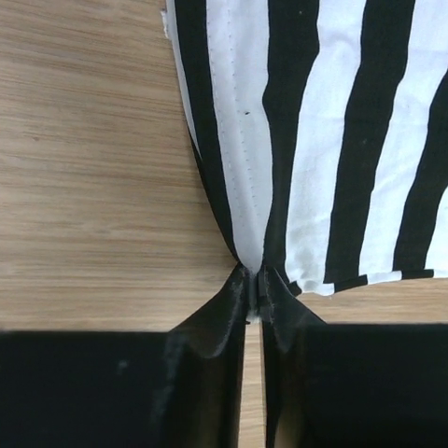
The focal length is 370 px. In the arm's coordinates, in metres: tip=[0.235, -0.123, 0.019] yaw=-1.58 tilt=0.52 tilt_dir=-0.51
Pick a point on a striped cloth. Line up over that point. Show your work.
Striped cloth: pixel (375, 137)
Where the gripper would land: (253, 267)
Error right in the image ~ 0.051 m
Error up in the image ~ 0.050 m
Image right, in the arm's axes = (cos(yaw), sin(yaw)) = (cos(-1.58), sin(-1.58)) = (-0.009, -1.000)
Image up, in the arm's axes = (-sin(yaw), cos(yaw)) = (1.000, -0.009)
Move = error right * image right + error up * image up = 0.051 * (-0.009, -1.000) + 0.050 * (1.000, -0.009) = (0.050, -0.051) m
Goal = tip + move = (0.235, -0.123) + (0.050, -0.051) = (0.285, -0.174) m
Distance to move = sqrt(0.050**2 + (-0.051)**2) = 0.071 m
Lined up before moving (within 0.02 m)? 0.071 >= 0.02, so no
